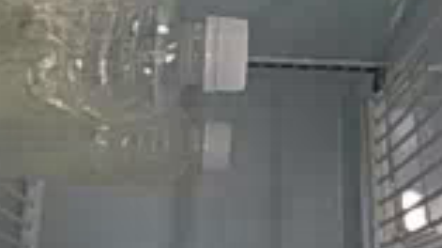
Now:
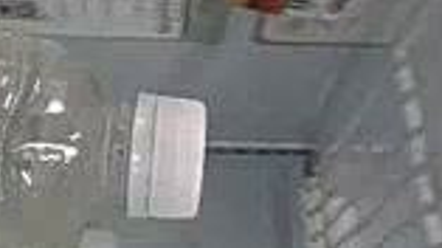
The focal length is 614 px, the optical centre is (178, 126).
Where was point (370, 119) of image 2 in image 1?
[430, 44]
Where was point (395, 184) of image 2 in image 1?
out of view
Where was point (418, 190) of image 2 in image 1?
out of view
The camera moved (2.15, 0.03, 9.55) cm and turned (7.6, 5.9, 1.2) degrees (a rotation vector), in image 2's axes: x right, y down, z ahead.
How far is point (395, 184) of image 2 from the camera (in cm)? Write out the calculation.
Same point in image 1: out of view, so can't triangulate
Estimated depth ~ 27.8 cm
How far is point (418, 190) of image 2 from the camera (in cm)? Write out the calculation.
Same point in image 1: out of view, so can't triangulate
Estimated depth ~ 25.3 cm
